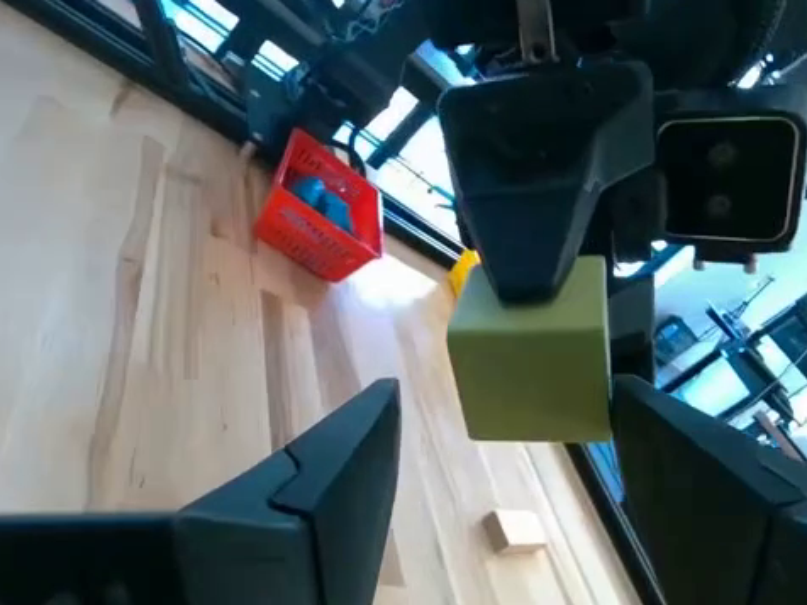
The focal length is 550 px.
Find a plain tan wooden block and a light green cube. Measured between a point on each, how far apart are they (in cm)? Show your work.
Plain tan wooden block: pixel (512, 531), depth ≈ 43.8 cm
Light green cube: pixel (528, 349), depth ≈ 10.9 cm
Difference in the image plane ≈ 17.3 cm
Depth difference = 43.8 - 10.9 = 32.9 cm
Straight-line distance = √(difference in the image plane² + depth difference²) = √(17.3² + 32.9²) = 37.2 cm
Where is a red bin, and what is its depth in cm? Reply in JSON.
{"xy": [333, 253], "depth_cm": 50.1}
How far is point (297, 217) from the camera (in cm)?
47.3
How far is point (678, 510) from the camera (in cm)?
7.8
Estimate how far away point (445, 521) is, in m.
0.411
